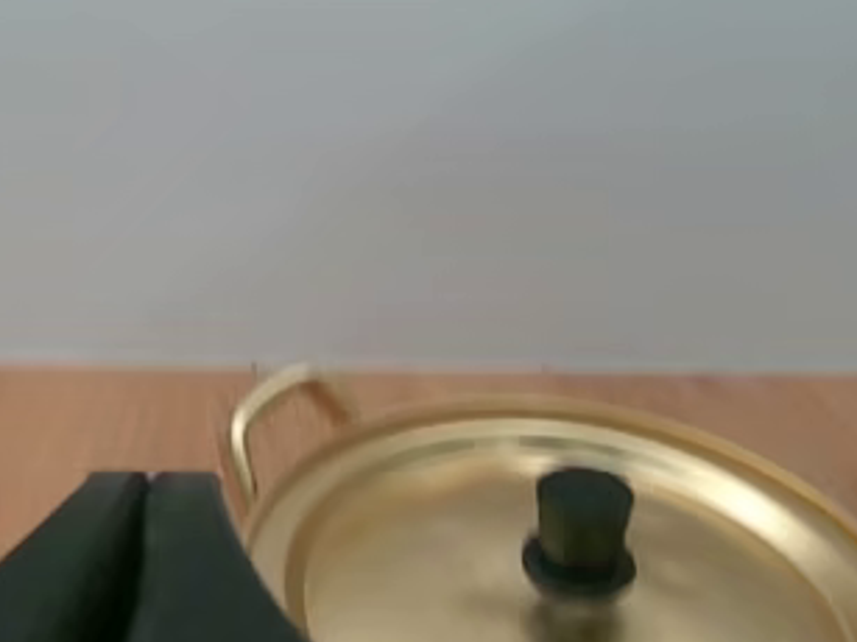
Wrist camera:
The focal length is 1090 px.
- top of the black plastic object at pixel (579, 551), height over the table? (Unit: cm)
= 10.1
